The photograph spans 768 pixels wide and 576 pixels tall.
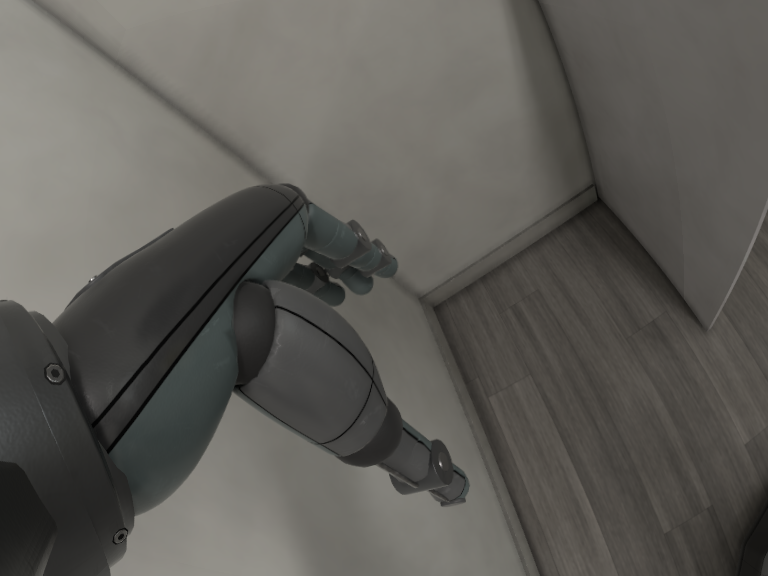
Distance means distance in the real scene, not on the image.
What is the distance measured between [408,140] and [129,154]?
596mm

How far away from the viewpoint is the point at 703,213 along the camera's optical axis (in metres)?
0.556

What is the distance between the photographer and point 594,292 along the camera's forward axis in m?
1.046

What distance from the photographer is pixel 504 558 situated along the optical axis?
708mm

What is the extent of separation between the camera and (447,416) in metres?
0.927

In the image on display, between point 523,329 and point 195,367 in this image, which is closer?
point 195,367

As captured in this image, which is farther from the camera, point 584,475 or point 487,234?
point 487,234

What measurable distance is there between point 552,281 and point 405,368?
0.594m

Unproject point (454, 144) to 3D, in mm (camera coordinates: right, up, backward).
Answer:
(172, 349, -876)

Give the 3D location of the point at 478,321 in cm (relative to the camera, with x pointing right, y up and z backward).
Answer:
(31.4, -11.1, -124.1)

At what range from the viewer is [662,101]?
0.481 metres

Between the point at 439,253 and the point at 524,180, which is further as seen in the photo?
the point at 439,253

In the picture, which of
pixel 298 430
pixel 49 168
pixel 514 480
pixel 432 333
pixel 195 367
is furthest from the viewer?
pixel 432 333

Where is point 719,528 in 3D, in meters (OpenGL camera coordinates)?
(0.848, -0.608, -0.558)

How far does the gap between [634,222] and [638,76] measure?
58.0 cm

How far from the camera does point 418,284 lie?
126.1cm

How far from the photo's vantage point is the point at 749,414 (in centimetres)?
63.2

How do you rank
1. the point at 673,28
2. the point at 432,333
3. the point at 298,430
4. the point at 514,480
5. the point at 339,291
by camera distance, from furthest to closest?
the point at 432,333 → the point at 514,480 → the point at 673,28 → the point at 339,291 → the point at 298,430

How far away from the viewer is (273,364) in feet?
0.279

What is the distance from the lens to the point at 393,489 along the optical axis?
55.4cm

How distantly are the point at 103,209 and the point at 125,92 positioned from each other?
0.302 meters

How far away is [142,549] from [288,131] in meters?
0.755

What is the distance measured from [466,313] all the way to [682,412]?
768mm
